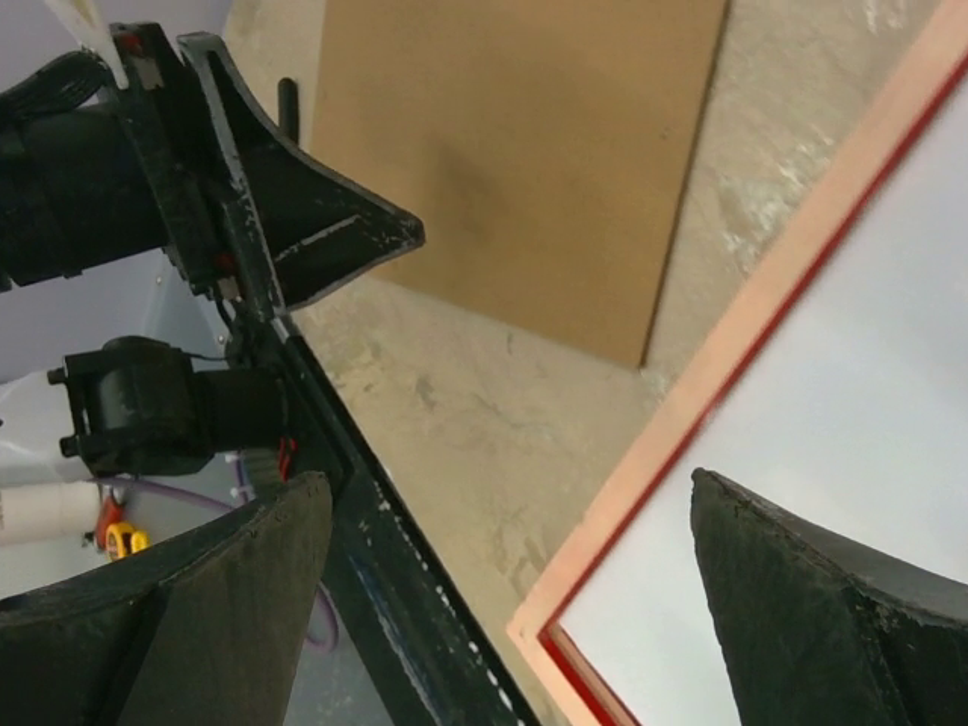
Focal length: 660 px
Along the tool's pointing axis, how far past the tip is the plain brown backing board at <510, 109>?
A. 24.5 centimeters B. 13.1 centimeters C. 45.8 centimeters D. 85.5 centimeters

A.

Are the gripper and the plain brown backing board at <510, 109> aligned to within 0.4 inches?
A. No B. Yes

A.

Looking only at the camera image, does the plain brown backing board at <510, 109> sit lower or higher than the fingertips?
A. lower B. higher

B.

